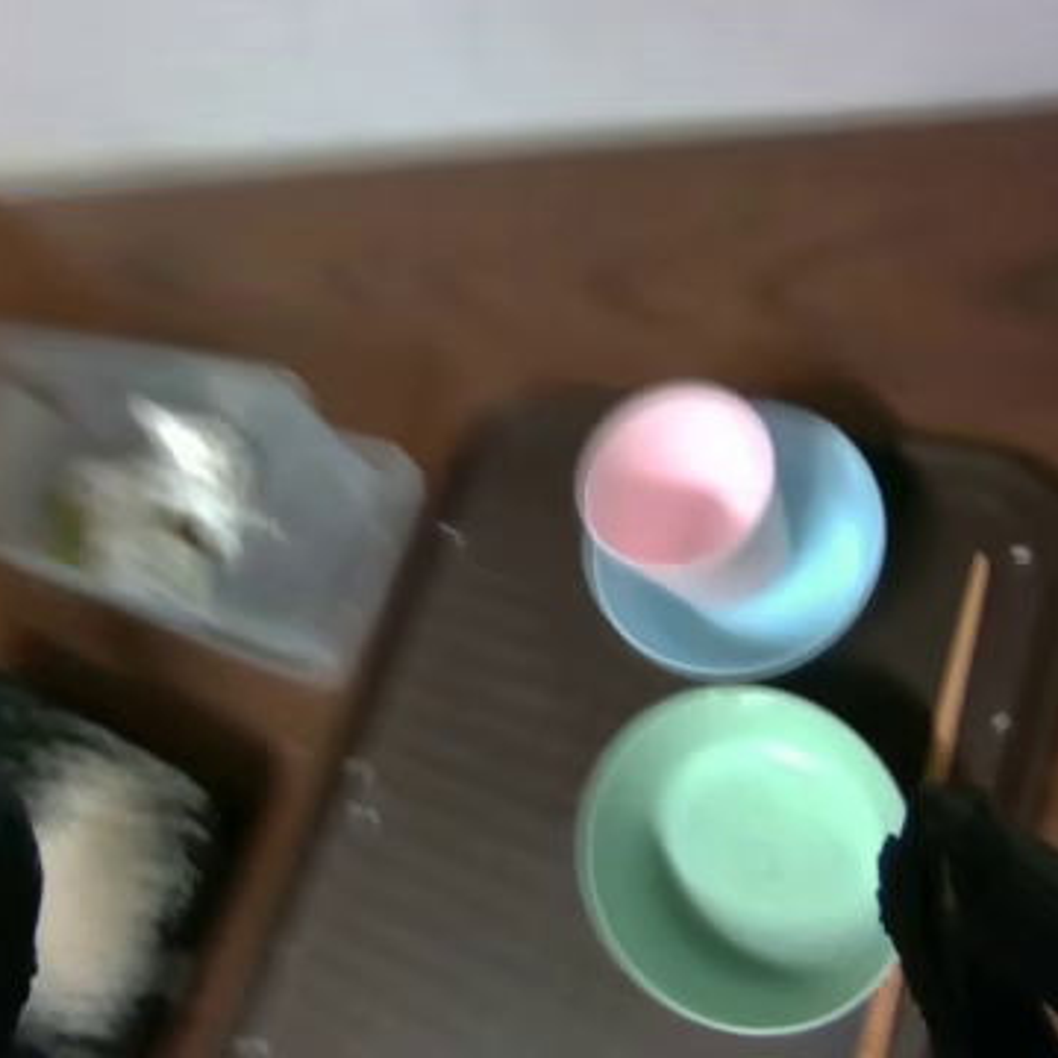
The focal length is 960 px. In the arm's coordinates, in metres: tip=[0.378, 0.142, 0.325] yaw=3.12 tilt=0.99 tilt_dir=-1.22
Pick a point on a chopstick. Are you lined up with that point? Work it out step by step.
Chopstick: pixel (883, 1009)
Spot straight below the gripper: (871, 966)
Error right in the image ≈ 0.002 m
Error up in the image ≈ -0.014 m
Image right, in the arm's axes = (cos(yaw), sin(yaw)) = (cos(3.12), sin(3.12)) = (-1.000, 0.022)
Image up, in the arm's axes = (-sin(yaw), cos(yaw)) = (-0.022, -1.000)
Move = error right × image right + error up × image up = 0.002 × (-1.000, 0.022) + (-0.014) × (-0.022, -1.000) = (-0.002, 0.014) m
Goal = tip + move = (0.378, 0.142) + (-0.002, 0.014) = (0.376, 0.156) m
Length of the move = √((-0.002)² + 0.014²) = 0.014 m
Lined up (within 0.02 m)? 0.014 < 0.02, so yes
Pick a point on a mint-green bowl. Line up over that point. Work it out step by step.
Mint-green bowl: pixel (745, 806)
Spot straight below the gripper: (871, 966)
Error right in the image ≈ -0.037 m
Error up in the image ≈ 0.060 m
Image right, in the arm's axes = (cos(yaw), sin(yaw)) = (cos(3.12), sin(3.12)) = (-1.000, 0.022)
Image up, in the arm's axes = (-sin(yaw), cos(yaw)) = (-0.022, -1.000)
Move = error right × image right + error up × image up = -0.037 × (-1.000, 0.022) + 0.060 × (-0.022, -1.000) = (0.036, -0.061) m
Goal = tip + move = (0.378, 0.142) + (0.036, -0.061) = (0.414, 0.081) m
Length of the move = √(0.036² + (-0.061)²) = 0.071 m
Lined up to begin with (within 0.02 m)? 0.071 ≥ 0.02, so no
